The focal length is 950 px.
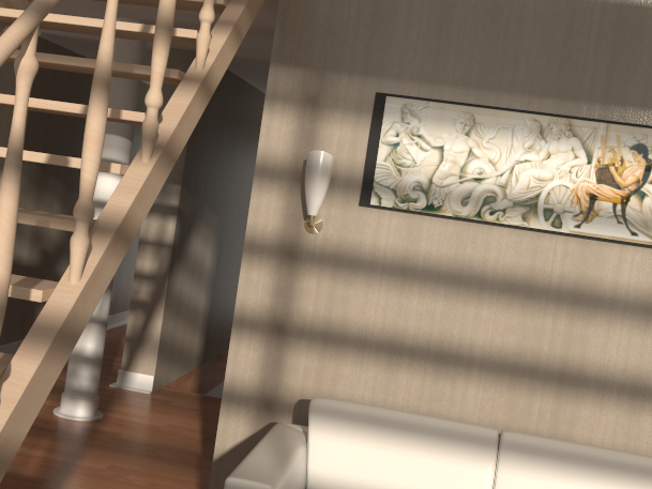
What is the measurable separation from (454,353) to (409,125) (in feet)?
3.23

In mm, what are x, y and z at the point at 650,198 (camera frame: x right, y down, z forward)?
(1313, -187, 3923)

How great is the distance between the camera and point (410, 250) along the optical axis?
4074 mm

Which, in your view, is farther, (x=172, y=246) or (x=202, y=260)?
(x=202, y=260)

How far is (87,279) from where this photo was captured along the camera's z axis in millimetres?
2410

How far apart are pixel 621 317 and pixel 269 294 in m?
1.47

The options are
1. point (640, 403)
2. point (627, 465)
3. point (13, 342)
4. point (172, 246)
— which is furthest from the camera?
point (13, 342)

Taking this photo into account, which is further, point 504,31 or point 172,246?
point 172,246

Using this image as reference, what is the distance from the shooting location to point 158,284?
6576 millimetres

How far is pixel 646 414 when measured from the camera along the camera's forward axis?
156 inches

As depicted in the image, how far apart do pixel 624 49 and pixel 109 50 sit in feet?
7.80

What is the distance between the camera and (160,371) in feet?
22.0

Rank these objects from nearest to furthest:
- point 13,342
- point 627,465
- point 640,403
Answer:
1. point 627,465
2. point 640,403
3. point 13,342

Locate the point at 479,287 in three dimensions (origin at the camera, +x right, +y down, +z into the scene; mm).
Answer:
(643, 180, 4039)

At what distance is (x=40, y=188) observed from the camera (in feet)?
23.2

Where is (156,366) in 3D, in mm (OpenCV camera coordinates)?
(-1187, 856, 6617)

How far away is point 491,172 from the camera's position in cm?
400

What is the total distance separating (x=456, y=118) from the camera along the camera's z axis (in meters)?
4.02

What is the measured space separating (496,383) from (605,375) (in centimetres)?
44

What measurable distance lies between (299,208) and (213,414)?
2.56 metres

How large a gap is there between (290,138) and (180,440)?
223 cm

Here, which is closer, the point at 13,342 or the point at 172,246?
the point at 172,246

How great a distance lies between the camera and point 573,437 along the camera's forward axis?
400 cm
